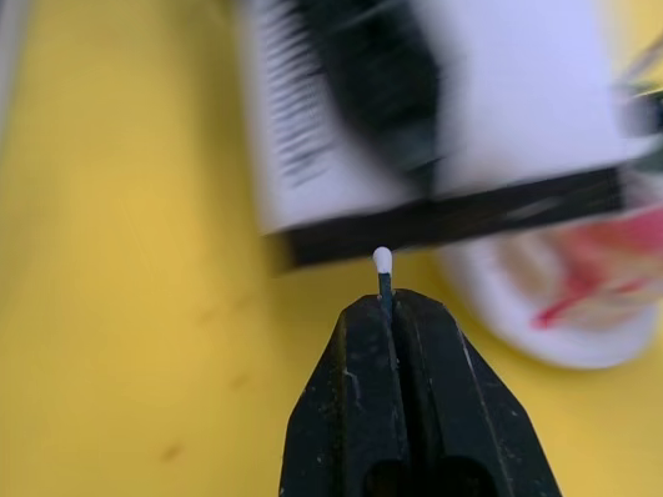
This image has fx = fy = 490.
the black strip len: 8.2 cm
